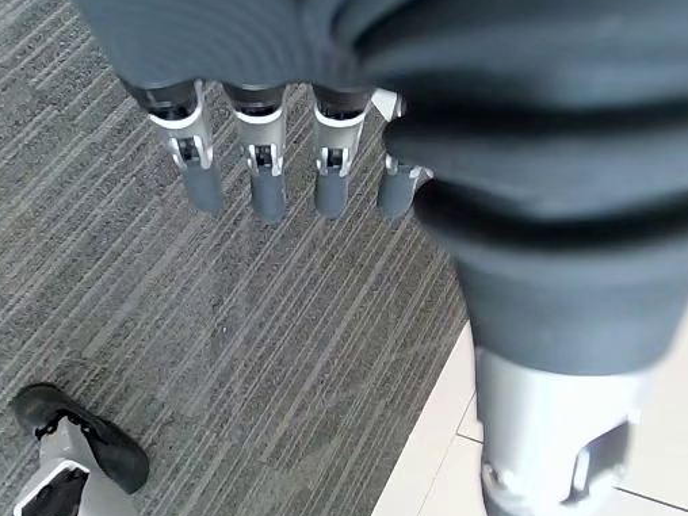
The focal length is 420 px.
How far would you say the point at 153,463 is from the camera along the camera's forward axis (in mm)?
546

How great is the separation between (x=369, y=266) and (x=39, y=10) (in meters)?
0.586

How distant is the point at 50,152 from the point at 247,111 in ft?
1.709

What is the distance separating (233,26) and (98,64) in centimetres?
62.5

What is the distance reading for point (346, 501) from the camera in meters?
0.709

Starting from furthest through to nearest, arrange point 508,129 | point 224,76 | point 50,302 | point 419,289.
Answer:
point 419,289 → point 50,302 → point 224,76 → point 508,129

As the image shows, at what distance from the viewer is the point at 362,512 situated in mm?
728

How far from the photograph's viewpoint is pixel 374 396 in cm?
76.2

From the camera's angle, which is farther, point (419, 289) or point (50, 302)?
point (419, 289)

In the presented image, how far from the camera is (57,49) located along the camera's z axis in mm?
538

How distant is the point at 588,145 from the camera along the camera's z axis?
4.3 centimetres

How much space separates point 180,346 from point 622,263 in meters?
0.610

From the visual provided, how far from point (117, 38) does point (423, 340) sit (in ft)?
2.702

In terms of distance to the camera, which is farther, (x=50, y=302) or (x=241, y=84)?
(x=50, y=302)

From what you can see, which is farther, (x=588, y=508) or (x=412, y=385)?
(x=412, y=385)

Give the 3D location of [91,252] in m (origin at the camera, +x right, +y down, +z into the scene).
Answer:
(-0.328, -0.006, 0.534)

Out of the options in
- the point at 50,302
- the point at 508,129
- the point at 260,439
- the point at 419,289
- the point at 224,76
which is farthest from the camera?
the point at 419,289

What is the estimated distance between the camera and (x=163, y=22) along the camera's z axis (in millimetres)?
65

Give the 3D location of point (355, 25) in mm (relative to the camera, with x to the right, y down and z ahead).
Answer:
(1, -30, 57)

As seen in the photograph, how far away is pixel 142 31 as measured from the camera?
2.62 inches

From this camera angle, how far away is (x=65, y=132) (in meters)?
0.534

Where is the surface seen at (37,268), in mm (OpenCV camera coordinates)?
(-376, 14, 500)

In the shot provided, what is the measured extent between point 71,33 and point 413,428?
833mm
